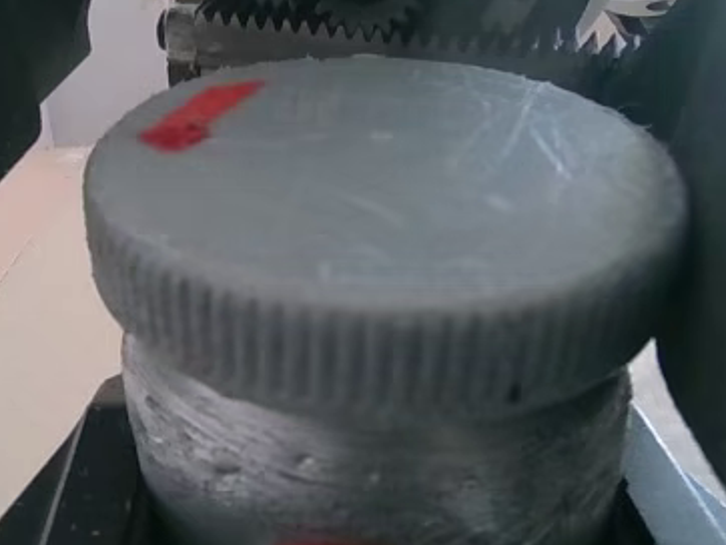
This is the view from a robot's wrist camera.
real distance the surface at (x=107, y=531) to the surface at (x=514, y=41): 2.7 in.
the surface at (x=514, y=389) to the surface at (x=293, y=447) straight line: 0.6 in.
the surface at (x=199, y=507) ↔ the surface at (x=476, y=23) distance: 2.5 in.
range to the surface at (x=199, y=507): 2.4 in.
range to the surface at (x=293, y=447): 2.2 in.
the surface at (x=476, y=23) vs the surface at (x=107, y=531) nearer camera: The surface at (x=107, y=531).
sensor-to-surface at (x=438, y=83) distance: 2.9 in.
sensor-to-surface at (x=514, y=389) distance: 2.1 in.
